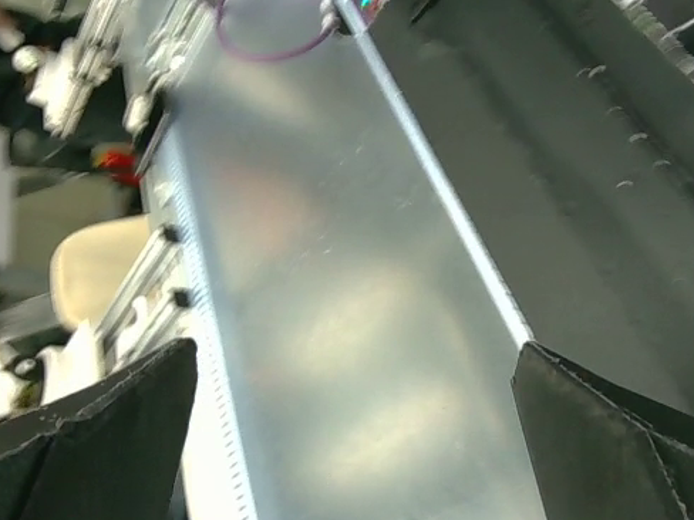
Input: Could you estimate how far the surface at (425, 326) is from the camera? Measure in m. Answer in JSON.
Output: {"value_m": 0.41}
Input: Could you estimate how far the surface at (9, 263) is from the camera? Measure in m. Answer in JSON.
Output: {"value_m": 2.12}
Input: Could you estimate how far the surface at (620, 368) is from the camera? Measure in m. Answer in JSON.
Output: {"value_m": 0.30}
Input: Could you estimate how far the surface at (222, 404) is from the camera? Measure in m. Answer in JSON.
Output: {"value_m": 0.62}
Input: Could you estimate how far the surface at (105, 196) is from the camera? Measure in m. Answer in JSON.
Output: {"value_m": 2.68}
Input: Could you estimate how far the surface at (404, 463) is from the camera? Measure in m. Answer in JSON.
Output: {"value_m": 0.41}
